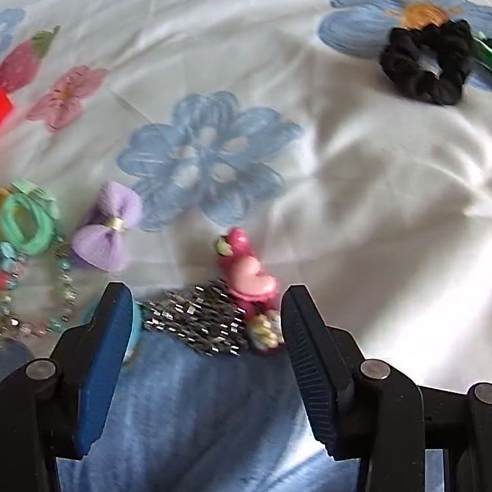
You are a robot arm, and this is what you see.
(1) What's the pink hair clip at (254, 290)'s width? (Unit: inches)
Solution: About 0.8 inches.
